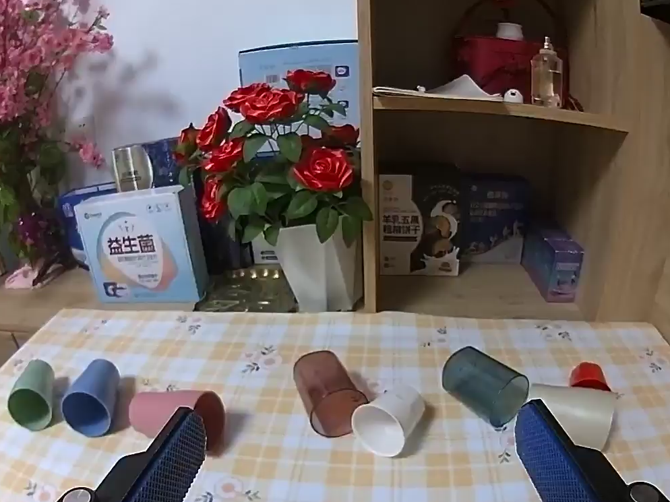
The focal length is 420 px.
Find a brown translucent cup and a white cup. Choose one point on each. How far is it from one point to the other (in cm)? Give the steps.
Brown translucent cup: pixel (326, 395), depth ≈ 43.5 cm
White cup: pixel (389, 419), depth ≈ 43.7 cm
Difference in the image plane ≈ 7.3 cm
Depth difference = 43.7 - 43.5 = 0.2 cm
Total distance = √(difference in the image plane² + depth difference²) = √(7.3² + 0.2²) = 7.3 cm
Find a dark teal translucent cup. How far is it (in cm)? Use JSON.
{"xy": [484, 387], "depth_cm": 45.6}
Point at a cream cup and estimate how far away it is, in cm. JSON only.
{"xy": [575, 409], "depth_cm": 40.8}
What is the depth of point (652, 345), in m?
0.589
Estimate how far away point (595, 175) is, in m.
0.646
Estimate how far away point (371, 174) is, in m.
0.585
